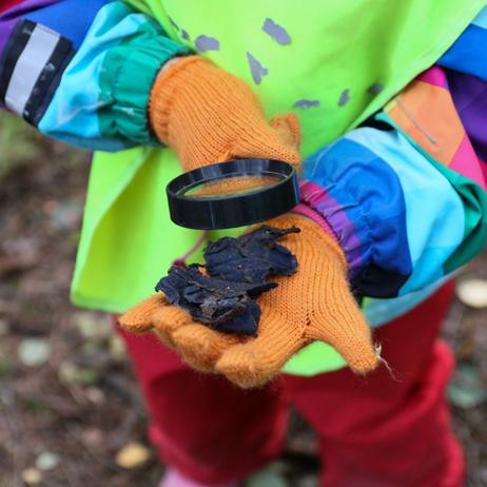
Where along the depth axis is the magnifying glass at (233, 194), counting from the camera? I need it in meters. Maybe 0.563 m.
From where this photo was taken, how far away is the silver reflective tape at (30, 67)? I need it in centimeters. The silver reflective tape at (30, 67) sits about 65.5 cm away.
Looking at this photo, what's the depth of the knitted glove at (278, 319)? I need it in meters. Somewhere near 0.557 m.
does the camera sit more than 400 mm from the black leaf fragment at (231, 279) yes
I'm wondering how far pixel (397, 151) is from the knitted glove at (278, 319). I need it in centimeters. It's about 12.4 cm.
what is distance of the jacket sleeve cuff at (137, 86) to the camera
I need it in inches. Roughly 24.9 in from the viewpoint.
